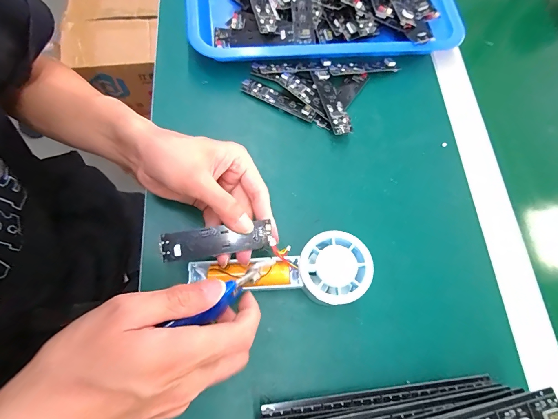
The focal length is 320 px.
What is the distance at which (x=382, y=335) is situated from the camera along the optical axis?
0.979ft

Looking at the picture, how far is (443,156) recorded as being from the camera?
0.37m

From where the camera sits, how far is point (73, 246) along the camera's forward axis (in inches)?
15.12

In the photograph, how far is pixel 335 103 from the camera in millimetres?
361

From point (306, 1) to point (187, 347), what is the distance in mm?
371

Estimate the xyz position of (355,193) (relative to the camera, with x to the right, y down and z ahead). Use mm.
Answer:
(83, -17, 346)

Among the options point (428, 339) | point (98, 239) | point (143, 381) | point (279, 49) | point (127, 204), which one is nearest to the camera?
point (143, 381)

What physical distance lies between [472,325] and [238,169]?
0.27 meters

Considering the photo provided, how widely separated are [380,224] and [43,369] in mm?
296

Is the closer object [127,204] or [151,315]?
[151,315]

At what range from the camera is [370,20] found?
0.38m

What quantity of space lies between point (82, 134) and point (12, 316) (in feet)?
0.62

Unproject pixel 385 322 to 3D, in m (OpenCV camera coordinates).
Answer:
(0.102, 0.107, 0.305)

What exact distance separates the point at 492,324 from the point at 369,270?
15.5cm

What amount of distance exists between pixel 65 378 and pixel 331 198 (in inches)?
10.41

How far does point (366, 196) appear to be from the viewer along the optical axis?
346 millimetres

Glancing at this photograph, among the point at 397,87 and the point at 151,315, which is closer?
the point at 151,315

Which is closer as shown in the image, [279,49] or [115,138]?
[115,138]

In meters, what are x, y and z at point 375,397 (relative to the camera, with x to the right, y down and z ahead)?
(0.080, 0.155, 0.265)

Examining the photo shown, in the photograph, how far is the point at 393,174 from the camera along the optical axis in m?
0.35

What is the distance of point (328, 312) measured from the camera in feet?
0.97

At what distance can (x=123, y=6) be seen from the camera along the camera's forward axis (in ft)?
2.21

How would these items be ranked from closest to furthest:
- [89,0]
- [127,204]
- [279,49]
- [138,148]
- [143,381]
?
[143,381] < [138,148] < [279,49] < [127,204] < [89,0]
